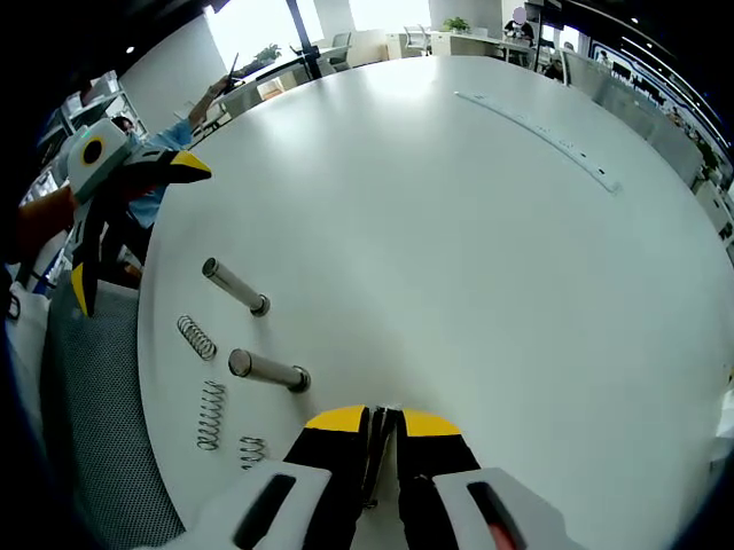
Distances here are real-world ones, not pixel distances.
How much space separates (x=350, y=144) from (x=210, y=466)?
0.340m

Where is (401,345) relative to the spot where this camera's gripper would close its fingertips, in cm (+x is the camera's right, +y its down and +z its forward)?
(1.0, -3.2, 1.3)

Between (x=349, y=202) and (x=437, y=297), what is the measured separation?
0.112 metres

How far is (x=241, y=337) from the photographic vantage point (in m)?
0.156

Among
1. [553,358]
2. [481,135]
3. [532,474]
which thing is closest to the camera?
[532,474]

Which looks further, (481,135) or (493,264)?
(481,135)

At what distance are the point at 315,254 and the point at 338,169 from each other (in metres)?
0.108

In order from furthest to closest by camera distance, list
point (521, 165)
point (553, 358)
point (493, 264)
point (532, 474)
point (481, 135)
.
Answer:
1. point (481, 135)
2. point (521, 165)
3. point (493, 264)
4. point (553, 358)
5. point (532, 474)

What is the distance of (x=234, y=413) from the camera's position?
13.2 centimetres

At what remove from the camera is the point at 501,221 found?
166mm

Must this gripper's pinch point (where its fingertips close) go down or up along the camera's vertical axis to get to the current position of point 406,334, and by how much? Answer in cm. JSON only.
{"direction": "up", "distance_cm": 3.8}

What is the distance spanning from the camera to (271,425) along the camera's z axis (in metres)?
0.126

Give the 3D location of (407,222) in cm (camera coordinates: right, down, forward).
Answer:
(2.3, -5.3, 17.7)

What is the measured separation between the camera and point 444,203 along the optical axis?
18.1 centimetres

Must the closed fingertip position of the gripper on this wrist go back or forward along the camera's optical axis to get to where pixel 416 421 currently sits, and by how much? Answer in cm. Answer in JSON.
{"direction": "back", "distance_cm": 3.2}

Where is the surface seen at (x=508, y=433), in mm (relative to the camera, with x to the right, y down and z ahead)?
(73, 78, 105)

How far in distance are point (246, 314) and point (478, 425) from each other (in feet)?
0.564

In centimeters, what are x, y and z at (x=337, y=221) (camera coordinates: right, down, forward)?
(-3.2, -5.8, 18.8)

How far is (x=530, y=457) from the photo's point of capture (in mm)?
95

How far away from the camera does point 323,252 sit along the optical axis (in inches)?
6.93

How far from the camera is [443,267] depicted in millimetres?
156

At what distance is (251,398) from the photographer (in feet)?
0.443

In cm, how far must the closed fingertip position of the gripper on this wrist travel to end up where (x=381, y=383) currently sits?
1.2

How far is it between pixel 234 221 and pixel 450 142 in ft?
0.809

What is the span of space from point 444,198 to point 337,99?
1.144ft

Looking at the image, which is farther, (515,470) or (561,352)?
(561,352)

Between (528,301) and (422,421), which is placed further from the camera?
(528,301)
